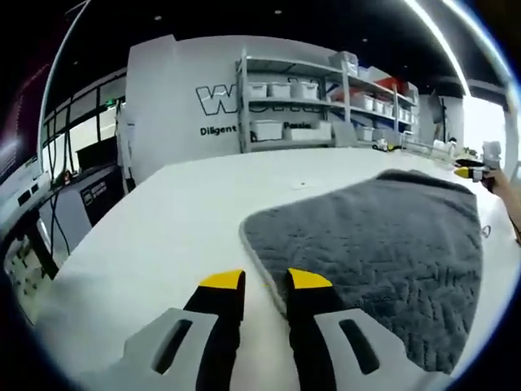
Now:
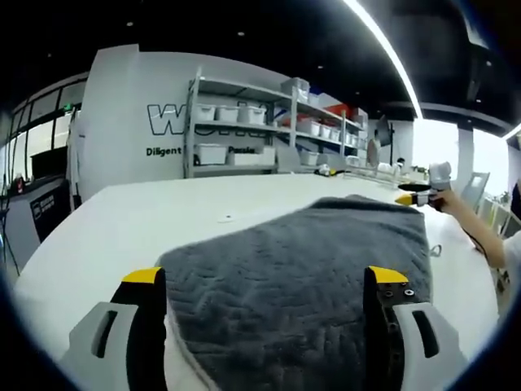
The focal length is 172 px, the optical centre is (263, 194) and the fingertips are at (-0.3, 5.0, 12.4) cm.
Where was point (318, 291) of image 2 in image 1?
[397, 250]
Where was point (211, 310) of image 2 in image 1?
[307, 265]
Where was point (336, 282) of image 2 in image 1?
[411, 244]
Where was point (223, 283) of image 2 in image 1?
[314, 240]
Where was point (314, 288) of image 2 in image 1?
[394, 248]
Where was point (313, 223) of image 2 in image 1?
[383, 192]
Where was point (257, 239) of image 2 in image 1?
[337, 203]
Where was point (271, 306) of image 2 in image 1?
[360, 262]
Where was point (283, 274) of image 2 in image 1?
[366, 234]
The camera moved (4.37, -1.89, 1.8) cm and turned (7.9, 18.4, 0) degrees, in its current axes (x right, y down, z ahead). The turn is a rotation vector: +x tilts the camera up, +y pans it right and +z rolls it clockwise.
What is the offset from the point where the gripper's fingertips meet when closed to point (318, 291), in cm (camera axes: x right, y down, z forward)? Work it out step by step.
Match in image 1: (397, 250)
Lens distortion: too large to triangulate
Depth by eye ~ 16.3 cm
Right of the camera ~ 6.1 cm
Down from the camera ~ 10.7 cm
Offset = (right, down, depth) - fingertips = (6.1, 10.7, 16.3) - (-0.3, 5.0, 12.4) = (6.4, 5.7, 3.9) cm
Would closing now pinch that exact spot? no
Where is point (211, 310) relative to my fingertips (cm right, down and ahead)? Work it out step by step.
Match in image 1: (307, 265)
Lens distortion: too large to triangulate
Depth by eye ~ 13.4 cm
Right of the camera ~ -5.1 cm
Down from the camera ~ 11.2 cm
Offset = (right, down, depth) - fingertips = (-5.1, 11.2, 13.4) - (-0.3, 5.0, 12.4) = (-4.8, 6.2, 1.0) cm
Would closing now pinch that exact spot? no
